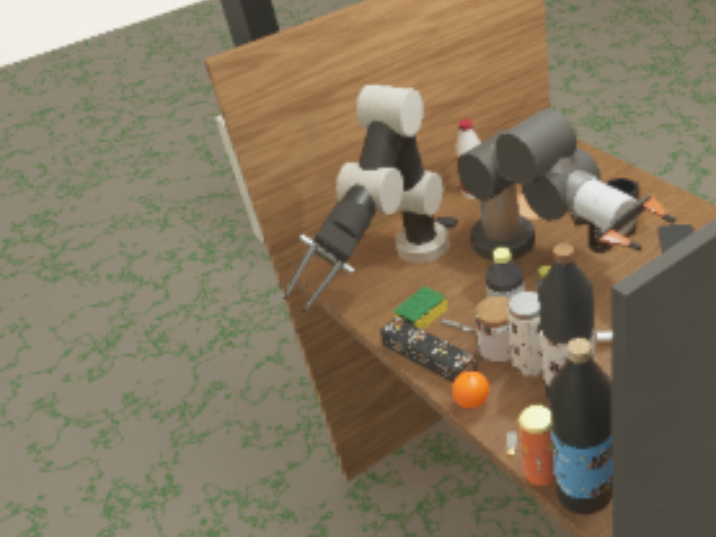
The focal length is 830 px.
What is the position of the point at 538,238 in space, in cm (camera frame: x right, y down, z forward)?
(38.9, -6.6, 176.0)

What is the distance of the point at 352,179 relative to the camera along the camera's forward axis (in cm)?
156.5

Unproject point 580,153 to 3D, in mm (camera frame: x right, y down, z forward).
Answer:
(421, -221, 1543)

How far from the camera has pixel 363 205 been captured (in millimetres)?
1531

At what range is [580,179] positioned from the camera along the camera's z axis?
4.898 feet

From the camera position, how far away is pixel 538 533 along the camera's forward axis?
2.072 meters

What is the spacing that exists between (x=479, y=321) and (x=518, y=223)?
0.343 meters

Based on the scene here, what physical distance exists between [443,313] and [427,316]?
4.6cm

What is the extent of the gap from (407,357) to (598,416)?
0.526 meters

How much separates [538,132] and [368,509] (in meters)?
1.222

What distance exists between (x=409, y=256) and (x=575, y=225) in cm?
36.8

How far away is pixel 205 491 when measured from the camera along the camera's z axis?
7.960 ft

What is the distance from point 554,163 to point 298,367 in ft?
4.785

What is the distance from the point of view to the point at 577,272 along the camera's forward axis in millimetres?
1227

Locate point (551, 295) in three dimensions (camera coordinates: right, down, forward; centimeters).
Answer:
(29.4, 4.1, 123.8)

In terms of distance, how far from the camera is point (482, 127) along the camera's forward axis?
6.628 feet

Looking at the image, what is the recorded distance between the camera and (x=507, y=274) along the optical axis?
148.5cm

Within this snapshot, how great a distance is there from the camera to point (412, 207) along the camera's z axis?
1696 millimetres
